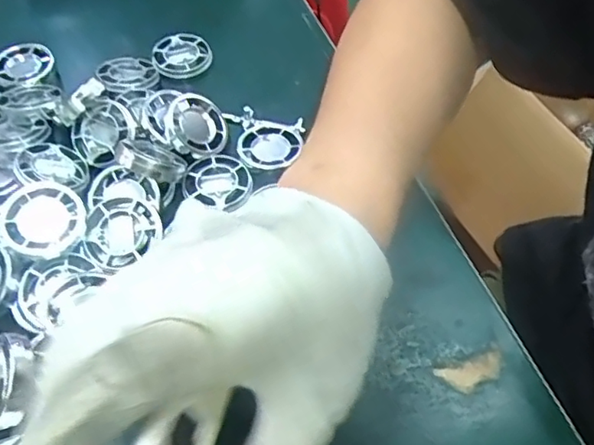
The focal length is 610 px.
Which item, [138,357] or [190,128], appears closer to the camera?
[138,357]

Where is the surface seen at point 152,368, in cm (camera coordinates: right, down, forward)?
(-4.0, 4.1, 16.9)

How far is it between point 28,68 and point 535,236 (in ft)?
1.263

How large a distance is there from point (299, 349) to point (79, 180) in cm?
20.0

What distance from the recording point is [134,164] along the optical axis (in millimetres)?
325

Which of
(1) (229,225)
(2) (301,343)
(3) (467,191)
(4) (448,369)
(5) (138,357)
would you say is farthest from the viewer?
(3) (467,191)

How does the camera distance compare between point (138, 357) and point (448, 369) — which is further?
point (448, 369)

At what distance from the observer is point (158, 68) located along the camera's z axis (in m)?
0.407

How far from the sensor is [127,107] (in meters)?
0.367

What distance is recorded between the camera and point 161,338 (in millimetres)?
174

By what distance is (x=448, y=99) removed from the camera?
349 mm

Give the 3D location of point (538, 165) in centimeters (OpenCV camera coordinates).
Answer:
(29.4, -6.9, 74.1)

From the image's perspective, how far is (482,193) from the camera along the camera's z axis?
28.91 inches

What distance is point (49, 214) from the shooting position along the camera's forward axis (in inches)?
11.69

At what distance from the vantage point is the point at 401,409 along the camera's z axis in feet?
0.930

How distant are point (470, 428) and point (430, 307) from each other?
6.1 centimetres

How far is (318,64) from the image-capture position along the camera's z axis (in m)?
0.428

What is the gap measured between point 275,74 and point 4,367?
0.837 ft

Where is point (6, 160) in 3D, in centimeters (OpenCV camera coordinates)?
(-16.8, -3.6, 35.2)

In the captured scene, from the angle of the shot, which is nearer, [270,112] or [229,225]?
[229,225]

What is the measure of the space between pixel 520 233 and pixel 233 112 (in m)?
0.253

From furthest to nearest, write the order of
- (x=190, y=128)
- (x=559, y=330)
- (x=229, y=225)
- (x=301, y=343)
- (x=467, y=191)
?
(x=467, y=191)
(x=559, y=330)
(x=190, y=128)
(x=229, y=225)
(x=301, y=343)
